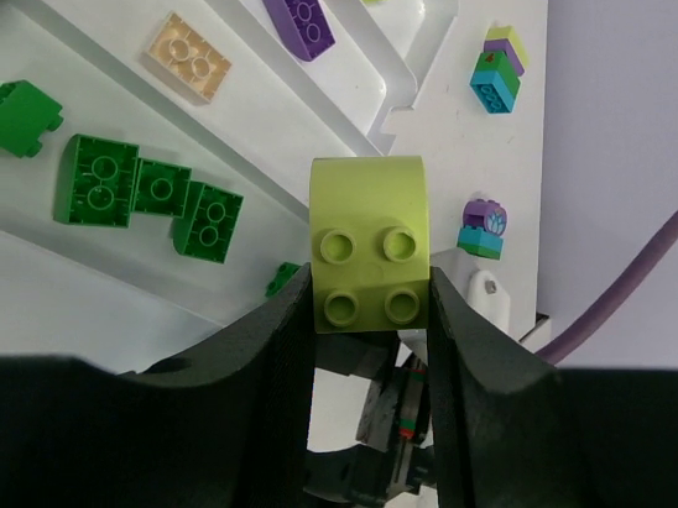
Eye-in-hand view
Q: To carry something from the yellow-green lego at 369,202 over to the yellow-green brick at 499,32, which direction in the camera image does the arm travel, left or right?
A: right
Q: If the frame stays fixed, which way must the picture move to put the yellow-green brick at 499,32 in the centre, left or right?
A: left
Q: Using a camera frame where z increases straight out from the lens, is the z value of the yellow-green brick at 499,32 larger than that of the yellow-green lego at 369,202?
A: yes
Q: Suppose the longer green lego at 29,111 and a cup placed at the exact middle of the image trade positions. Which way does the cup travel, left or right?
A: left
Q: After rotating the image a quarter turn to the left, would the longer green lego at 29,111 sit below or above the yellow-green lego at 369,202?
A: below
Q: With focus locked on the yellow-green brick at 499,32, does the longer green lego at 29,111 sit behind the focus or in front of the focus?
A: in front of the focus
